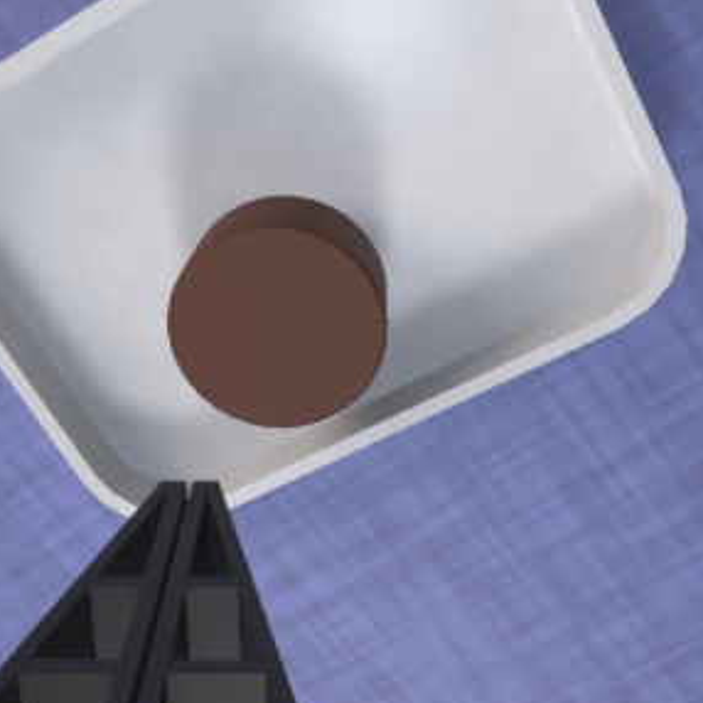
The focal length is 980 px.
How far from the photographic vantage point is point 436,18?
0.796 feet

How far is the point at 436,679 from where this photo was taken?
1.068ft

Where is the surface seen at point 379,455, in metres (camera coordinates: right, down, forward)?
(0.008, 0.031, 0.294)

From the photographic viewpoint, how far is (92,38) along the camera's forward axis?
247mm

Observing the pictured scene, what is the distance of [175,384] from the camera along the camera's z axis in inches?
11.18

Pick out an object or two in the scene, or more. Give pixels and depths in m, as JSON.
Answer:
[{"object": "tray", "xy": [335, 92], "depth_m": 0.250}, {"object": "cylinder", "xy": [281, 313], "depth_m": 0.243}]

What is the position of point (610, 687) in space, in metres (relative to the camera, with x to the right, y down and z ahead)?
(0.084, 0.109, 0.324)

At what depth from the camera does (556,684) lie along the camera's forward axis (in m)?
0.325

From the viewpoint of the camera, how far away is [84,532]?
1.012 ft

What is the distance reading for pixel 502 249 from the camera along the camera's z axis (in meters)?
0.265

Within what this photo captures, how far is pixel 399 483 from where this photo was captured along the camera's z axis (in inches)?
11.71
